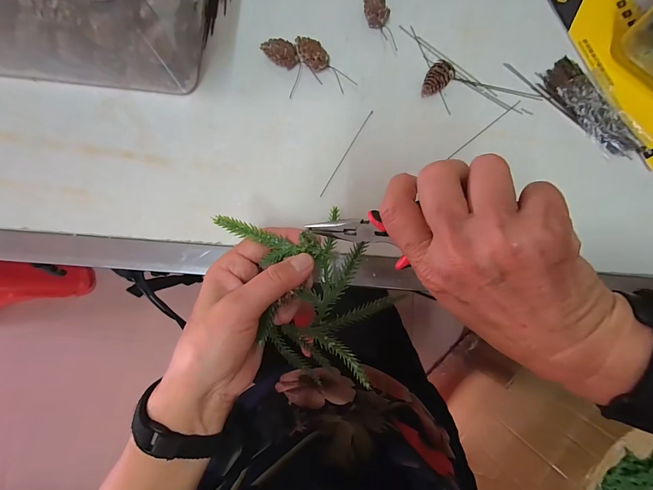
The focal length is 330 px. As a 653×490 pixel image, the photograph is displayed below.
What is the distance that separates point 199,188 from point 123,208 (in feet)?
0.249

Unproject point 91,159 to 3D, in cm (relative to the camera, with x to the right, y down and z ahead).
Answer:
(-23.1, -8.4, 32.4)

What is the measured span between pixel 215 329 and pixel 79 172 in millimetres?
244

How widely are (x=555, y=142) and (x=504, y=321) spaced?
25.5 centimetres

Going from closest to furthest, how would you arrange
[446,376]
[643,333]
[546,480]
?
1. [643,333]
2. [546,480]
3. [446,376]

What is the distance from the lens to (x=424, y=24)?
13.27 inches

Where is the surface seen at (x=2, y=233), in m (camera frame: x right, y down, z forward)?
(-0.312, -0.011, 0.318)

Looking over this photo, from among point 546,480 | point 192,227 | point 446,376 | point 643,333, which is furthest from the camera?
point 446,376

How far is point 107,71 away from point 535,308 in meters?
0.373

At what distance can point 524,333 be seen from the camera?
0.535 feet

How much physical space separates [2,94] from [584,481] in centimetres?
96.8

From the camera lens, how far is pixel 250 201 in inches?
12.57

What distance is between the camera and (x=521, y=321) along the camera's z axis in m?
0.162

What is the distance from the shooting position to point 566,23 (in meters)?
0.336

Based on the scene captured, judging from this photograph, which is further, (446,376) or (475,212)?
(446,376)

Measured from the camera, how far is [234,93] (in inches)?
12.90

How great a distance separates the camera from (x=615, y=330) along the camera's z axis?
0.479 ft

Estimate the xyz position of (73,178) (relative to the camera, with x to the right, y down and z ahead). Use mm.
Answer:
(-248, -65, 323)

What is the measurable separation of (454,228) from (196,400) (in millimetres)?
185

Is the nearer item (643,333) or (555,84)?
(643,333)

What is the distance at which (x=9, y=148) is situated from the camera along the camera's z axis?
326 millimetres

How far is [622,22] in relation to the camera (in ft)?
1.105
